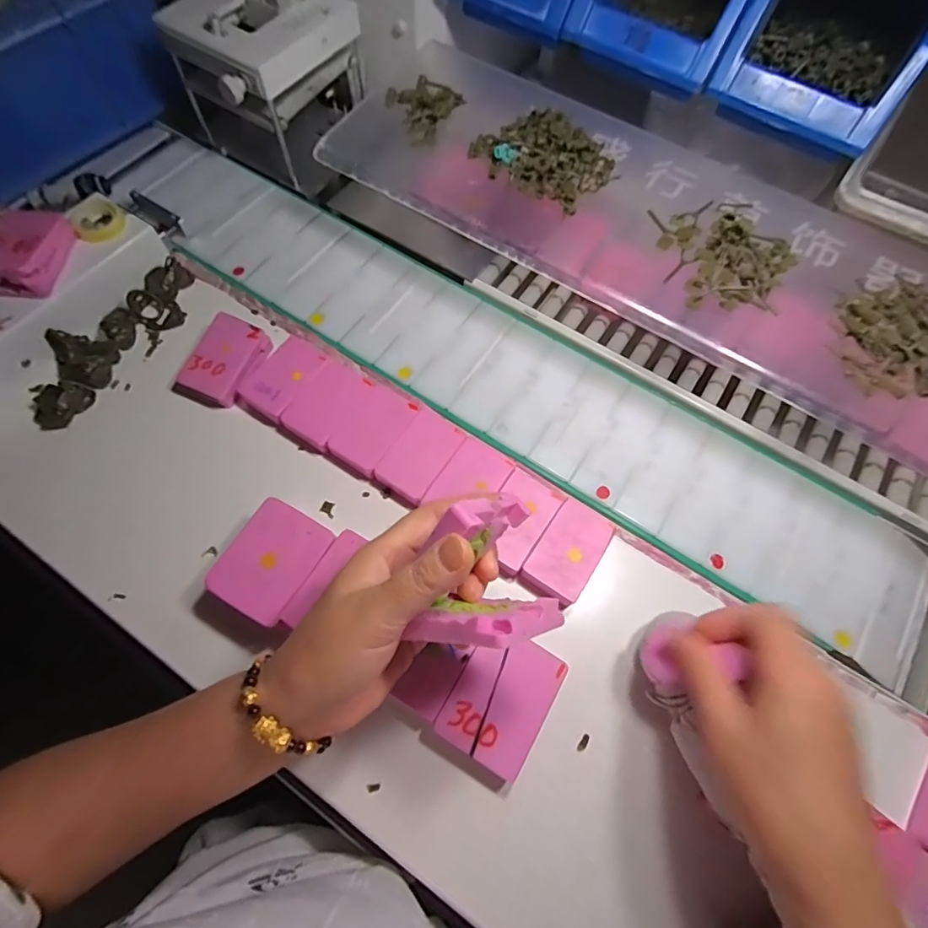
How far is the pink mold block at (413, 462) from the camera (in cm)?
39.0
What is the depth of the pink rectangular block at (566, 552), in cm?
36.5
